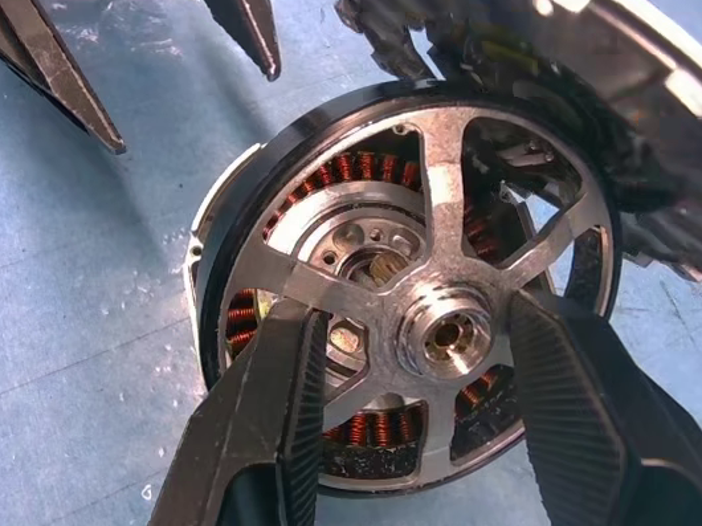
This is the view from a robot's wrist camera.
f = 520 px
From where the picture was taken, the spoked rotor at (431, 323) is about 3 in away.
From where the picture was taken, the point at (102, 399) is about 6 in away.
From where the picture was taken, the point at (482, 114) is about 3 in away.
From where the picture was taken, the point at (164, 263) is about 6 in away.
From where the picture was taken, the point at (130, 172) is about 7 in away.
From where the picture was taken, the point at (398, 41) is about 4 in away.
